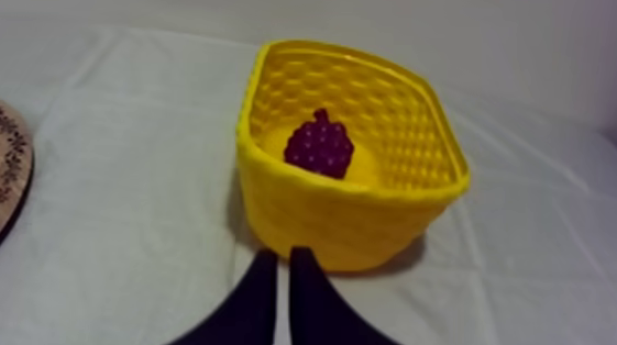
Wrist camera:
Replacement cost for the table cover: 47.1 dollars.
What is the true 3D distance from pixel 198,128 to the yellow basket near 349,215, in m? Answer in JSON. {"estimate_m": 0.236}
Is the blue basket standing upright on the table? The basket is standing upright, but it is yellow, not blue.
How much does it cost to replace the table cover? 47.1 dollars
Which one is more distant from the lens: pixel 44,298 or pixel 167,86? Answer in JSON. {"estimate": "pixel 167,86"}
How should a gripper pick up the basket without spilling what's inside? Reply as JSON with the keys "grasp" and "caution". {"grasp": "pinch one wall at the rim with a finger on each side", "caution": "lift slowly and keep it level so the contents stay inside"}
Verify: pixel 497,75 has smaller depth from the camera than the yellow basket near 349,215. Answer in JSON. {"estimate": false}
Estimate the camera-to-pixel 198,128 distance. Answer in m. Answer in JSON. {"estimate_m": 0.451}
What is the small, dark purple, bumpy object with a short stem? It looks like a toy bunch of grapes.
